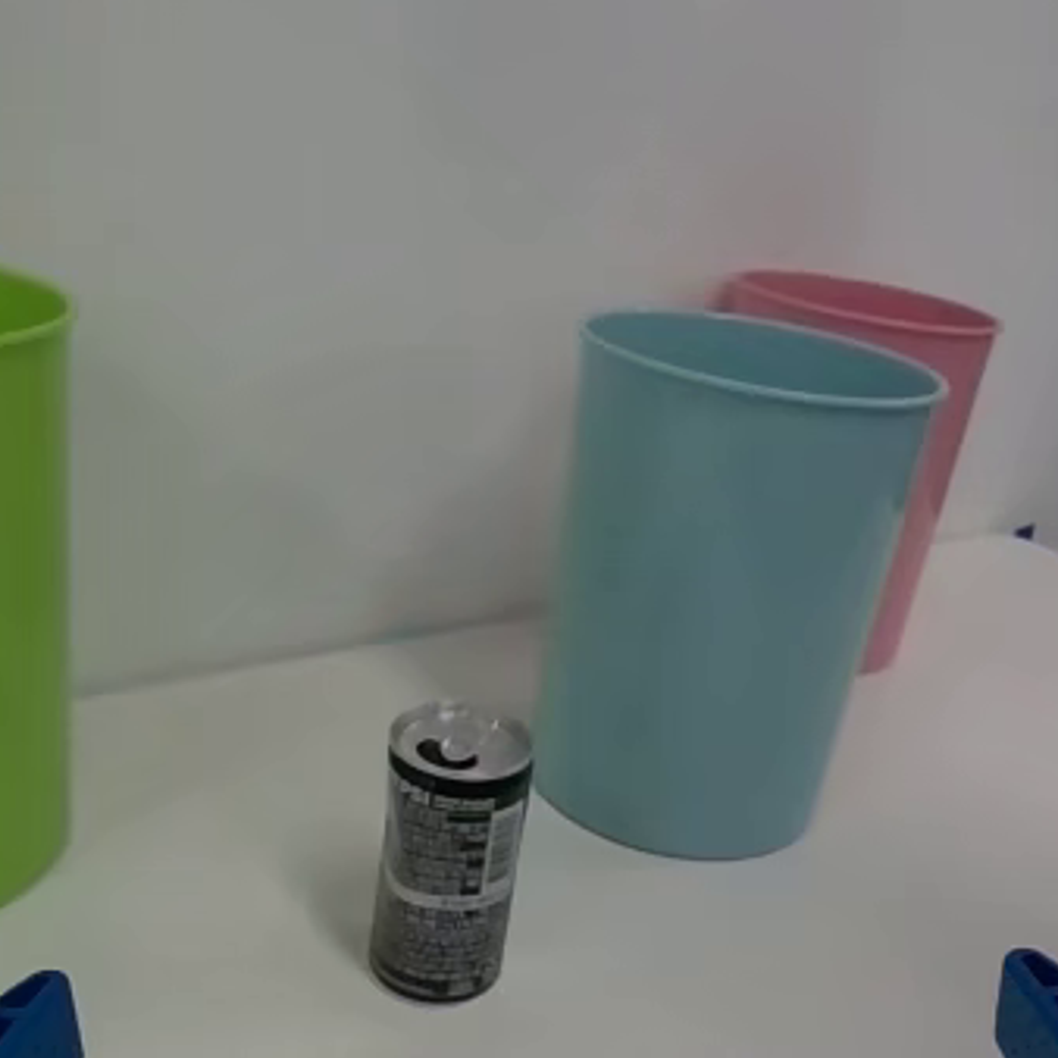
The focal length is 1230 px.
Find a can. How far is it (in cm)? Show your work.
Pixel: (458, 793)
Opposite edges: (437, 1001), (464, 705)
Span in the image = sqrt((464 - 437)^2 + (1001 - 705)^2) = 297 px
Actual span ≈ 11.1 cm
Depth = focal length * actual span / span in the image = 1230 * 11.1 / 297 = 46.0 cm
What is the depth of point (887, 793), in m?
0.655
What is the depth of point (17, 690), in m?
0.446
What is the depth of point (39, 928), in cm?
46.9
